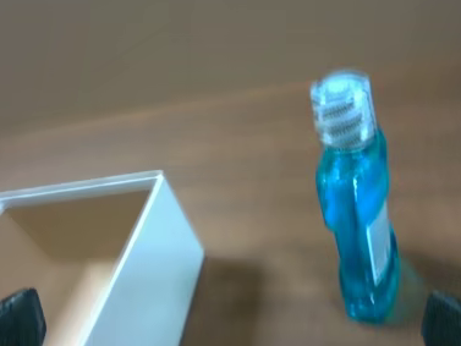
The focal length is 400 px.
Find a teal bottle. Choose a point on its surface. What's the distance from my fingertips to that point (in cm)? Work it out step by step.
Where the fingertips would meet: pixel (242, 309), depth ≈ 9.5 cm
Teal bottle: pixel (351, 176), depth ≈ 21.1 cm
Forward = object depth - fingertip depth = 21.1 - 9.5 = 11.6 cm
Right of the fingertips ≈ 5.8 cm
Down from the fingertips ≈ -2.8 cm
Total distance = sqrt(forward^2 + right^2 + down^2) = sqrt(11.6^2 + 5.8^2 + (-2.8)^2) = 13.3 cm
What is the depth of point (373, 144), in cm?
21.5
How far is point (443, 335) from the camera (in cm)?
8.7
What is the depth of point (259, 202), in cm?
41.4
